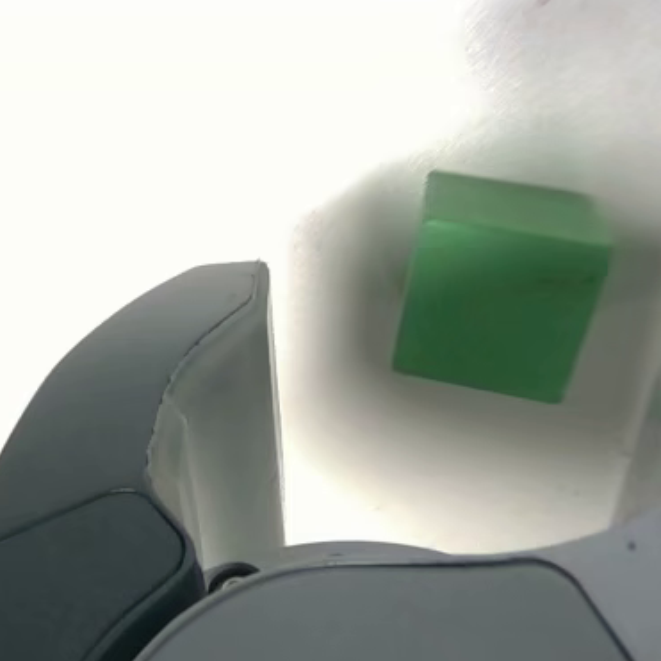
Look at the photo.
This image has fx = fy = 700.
[request] For a two-finger grasp, how wide is the green cube?
[reply] approx. 4.0 cm
